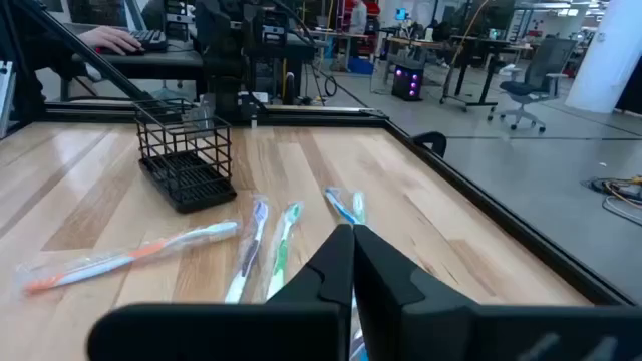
| the toothbrush located at <235, 291> L/R of the fingertips | Left |
| Tool tip up/down in camera frame to the toothbrush located at <235, 291> | Down |
| jaw tips to the toothbrush located at <235, 291> forward along the gripper's axis | 0.139 meters |
